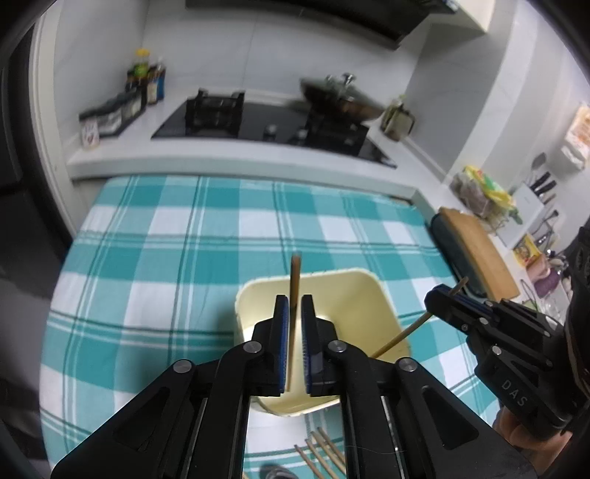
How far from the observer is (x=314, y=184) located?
1.834 feet

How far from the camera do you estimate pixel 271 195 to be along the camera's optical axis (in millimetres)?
494

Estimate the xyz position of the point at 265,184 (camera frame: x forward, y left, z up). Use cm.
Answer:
(50.8, 6.3, 13.6)

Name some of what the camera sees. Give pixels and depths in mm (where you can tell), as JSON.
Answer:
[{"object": "chopstick", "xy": [294, 290]}, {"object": "bin", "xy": [383, 306], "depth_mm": 231}, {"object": "checked table", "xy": [184, 240], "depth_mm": 365}]

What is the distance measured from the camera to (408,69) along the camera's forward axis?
767mm

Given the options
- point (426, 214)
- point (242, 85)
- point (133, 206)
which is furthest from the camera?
point (242, 85)

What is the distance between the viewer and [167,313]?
276mm

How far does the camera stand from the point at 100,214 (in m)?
0.34

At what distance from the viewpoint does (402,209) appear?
607 mm

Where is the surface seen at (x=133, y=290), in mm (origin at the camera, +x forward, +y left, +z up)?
(280, 243, -70)

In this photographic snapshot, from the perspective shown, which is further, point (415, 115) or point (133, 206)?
point (415, 115)

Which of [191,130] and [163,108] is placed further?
[163,108]

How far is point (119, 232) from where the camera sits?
1.099ft

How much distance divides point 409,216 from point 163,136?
713 mm

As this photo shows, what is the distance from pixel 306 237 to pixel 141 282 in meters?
0.31

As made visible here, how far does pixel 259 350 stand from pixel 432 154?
101.4cm

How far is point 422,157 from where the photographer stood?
0.82 m

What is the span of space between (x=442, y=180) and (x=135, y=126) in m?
1.10
